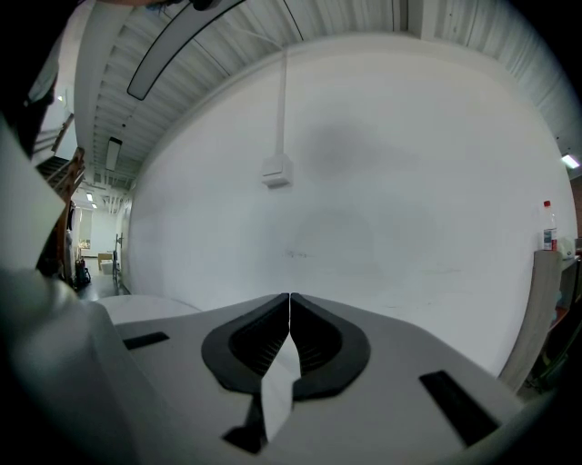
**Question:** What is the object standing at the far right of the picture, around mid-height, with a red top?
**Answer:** It is a clear plastic bottle with a red cap.

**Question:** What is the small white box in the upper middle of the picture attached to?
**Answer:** The white wall

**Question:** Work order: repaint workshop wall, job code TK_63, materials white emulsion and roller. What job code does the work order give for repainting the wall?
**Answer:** The job code given is TK_63.

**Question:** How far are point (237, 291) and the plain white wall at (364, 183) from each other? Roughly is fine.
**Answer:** 54 centimetres.

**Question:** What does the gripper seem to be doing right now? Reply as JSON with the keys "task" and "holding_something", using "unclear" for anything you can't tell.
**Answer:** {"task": "unclear", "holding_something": "unclear"}

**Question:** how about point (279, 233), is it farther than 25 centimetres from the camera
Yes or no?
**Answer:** Yes.

